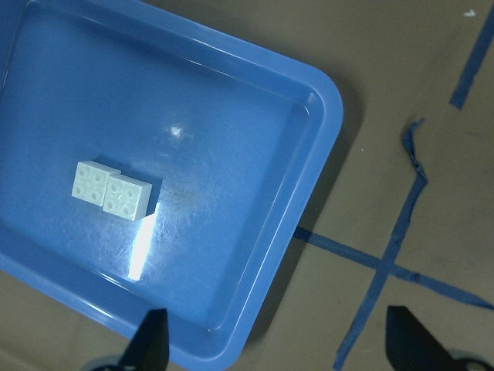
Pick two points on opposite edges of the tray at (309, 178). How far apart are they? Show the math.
Real size ≈ 26.6 cm
Edge pixels: (76, 310), (187, 19)
Size in the image = sqrt((187 - 76)^2 + (310 - 19)^2) = 311 px
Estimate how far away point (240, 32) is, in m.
0.294
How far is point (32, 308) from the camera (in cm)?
36.8
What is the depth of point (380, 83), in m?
0.276
